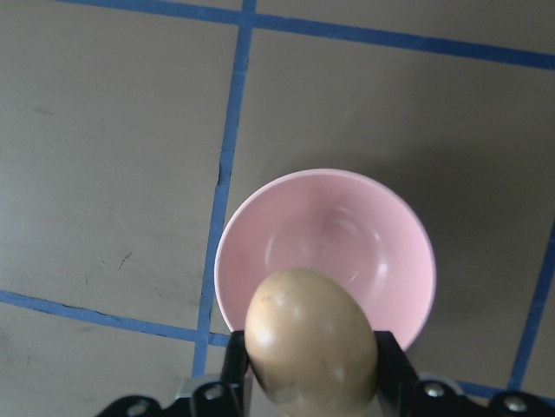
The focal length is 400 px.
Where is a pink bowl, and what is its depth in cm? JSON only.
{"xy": [334, 221], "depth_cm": 28.5}
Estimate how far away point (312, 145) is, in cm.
28.7
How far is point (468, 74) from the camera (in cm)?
27.0
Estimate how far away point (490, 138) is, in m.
0.275
